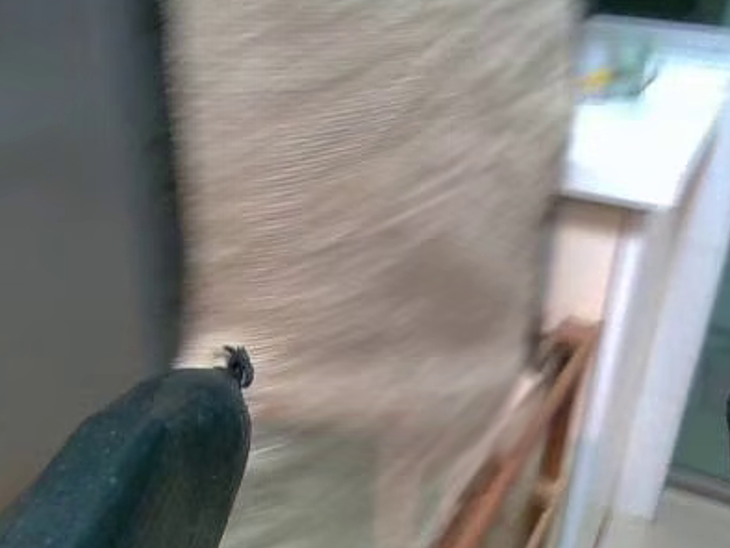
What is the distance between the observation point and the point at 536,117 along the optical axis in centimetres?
42.6

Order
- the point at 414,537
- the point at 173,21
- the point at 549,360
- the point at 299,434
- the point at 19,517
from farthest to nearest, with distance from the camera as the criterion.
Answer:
the point at 549,360
the point at 414,537
the point at 299,434
the point at 173,21
the point at 19,517

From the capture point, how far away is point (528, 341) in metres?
0.548

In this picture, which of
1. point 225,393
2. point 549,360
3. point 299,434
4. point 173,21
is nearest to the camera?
point 225,393

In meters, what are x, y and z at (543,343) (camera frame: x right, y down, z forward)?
(0.165, 0.065, 0.687)

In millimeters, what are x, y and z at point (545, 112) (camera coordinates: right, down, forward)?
(104, -93, 438)

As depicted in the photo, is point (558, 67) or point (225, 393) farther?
point (558, 67)

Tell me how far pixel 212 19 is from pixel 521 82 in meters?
0.215

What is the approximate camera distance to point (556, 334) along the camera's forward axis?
2.279 feet

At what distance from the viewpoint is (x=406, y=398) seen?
0.356 m

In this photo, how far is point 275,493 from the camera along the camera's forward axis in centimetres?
28.3

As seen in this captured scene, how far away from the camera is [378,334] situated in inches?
12.39

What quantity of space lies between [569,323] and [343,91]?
0.508 meters

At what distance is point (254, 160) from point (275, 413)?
91mm

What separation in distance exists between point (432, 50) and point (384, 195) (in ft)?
0.197

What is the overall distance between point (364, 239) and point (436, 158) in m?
0.058

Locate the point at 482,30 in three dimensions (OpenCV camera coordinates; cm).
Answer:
(5.2, -10.6, 33.6)

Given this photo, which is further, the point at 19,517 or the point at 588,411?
the point at 588,411

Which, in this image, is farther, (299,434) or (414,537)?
(414,537)

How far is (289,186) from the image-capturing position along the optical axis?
25.0 centimetres

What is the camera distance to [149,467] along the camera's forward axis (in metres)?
0.070

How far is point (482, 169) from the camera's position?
0.367 meters

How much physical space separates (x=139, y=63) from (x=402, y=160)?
4.30 inches
